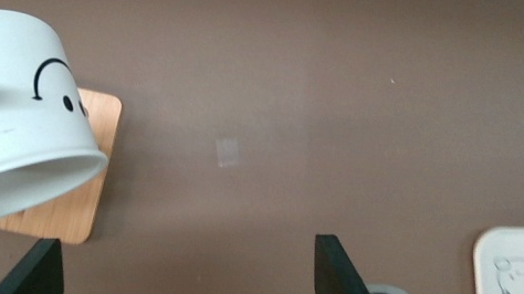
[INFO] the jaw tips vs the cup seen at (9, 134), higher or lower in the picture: lower
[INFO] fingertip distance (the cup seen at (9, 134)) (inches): 4
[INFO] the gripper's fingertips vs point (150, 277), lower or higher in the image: higher
